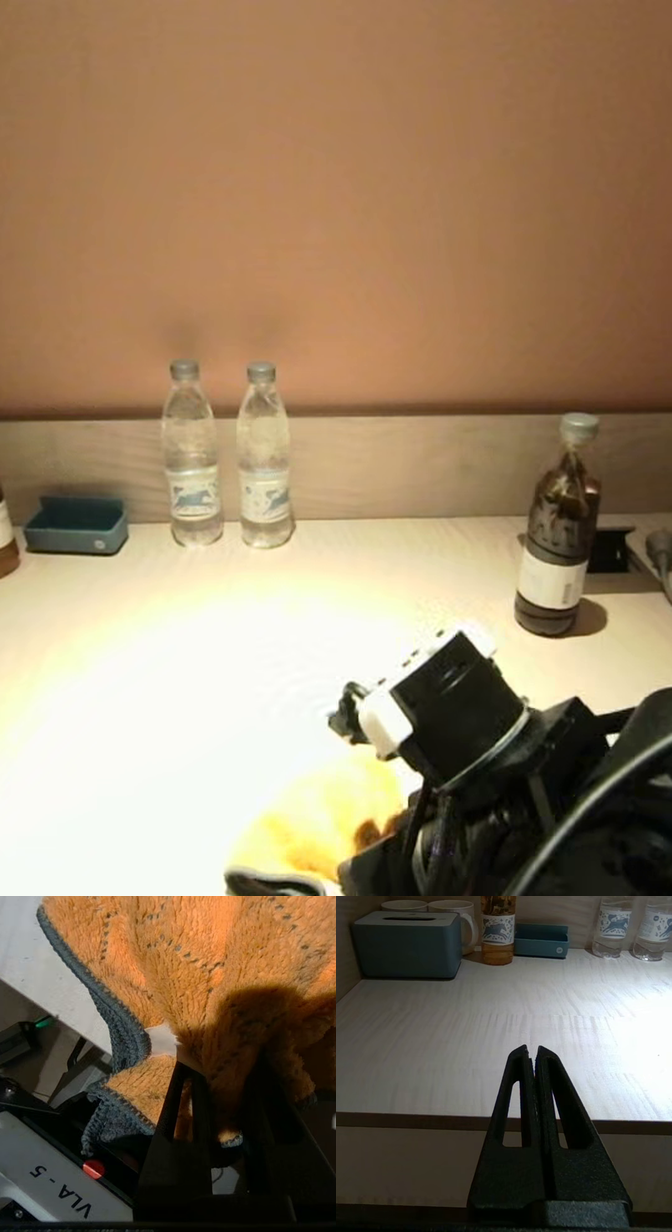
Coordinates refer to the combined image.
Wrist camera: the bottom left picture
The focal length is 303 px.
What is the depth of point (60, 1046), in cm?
100.9
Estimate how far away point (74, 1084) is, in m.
0.75
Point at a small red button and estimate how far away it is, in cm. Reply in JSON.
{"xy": [93, 1169], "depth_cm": 27.9}
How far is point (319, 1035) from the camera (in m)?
0.11
